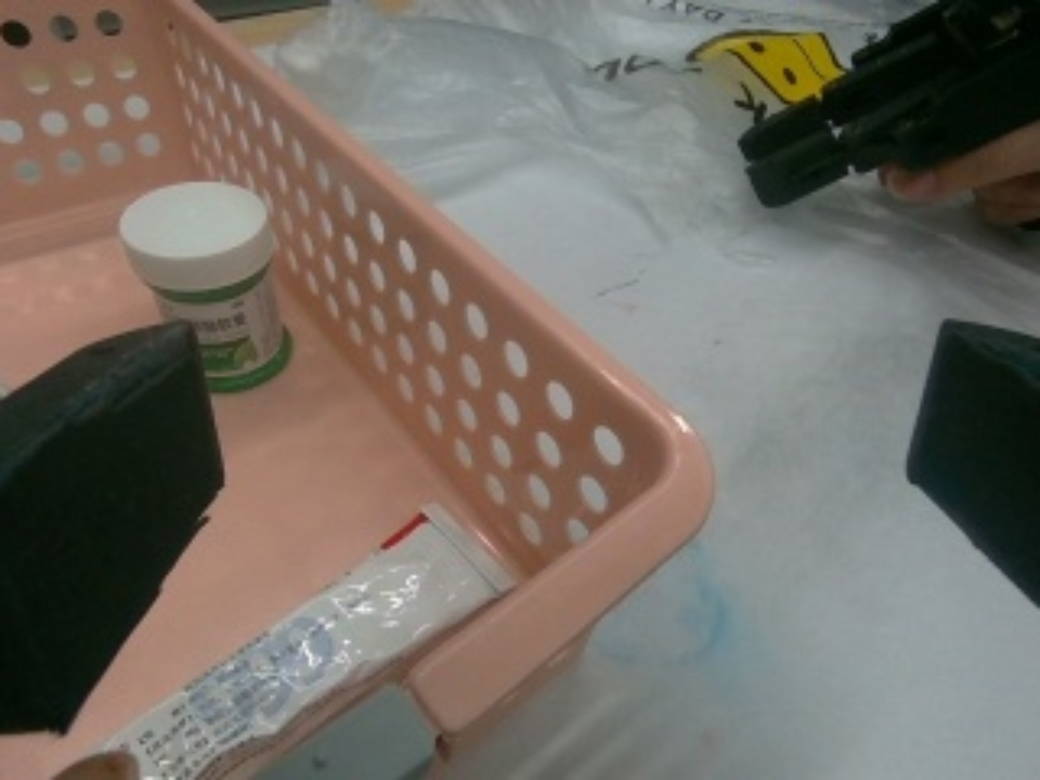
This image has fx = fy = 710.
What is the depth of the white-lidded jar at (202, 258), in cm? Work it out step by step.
Physical size ≈ 6.5 cm
Edge pixels: (180, 182), (242, 388)
Size in the image = √((242 - 180)² + (388 - 182)²) = 215 px
Distance from the camera = focal length · physical size / size in the image = 710 · 6.5 / 215 = 21.5 cm
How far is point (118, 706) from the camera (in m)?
0.16
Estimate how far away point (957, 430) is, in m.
0.08
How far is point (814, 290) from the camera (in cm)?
30.0
